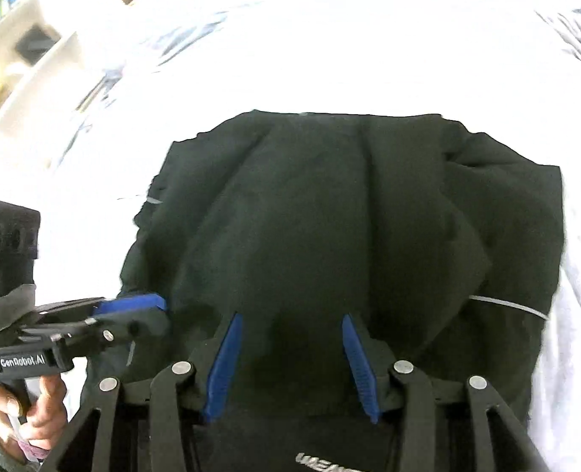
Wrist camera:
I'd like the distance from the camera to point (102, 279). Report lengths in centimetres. It's 36.4 centimetres away.
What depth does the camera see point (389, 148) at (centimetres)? 17.3 centimetres from the camera.
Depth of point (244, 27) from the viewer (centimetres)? 53.6 centimetres or so.
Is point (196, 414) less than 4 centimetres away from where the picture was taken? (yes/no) no
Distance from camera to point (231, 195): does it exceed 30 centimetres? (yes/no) no
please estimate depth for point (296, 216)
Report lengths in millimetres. It's roughly 165 millimetres from the lens.
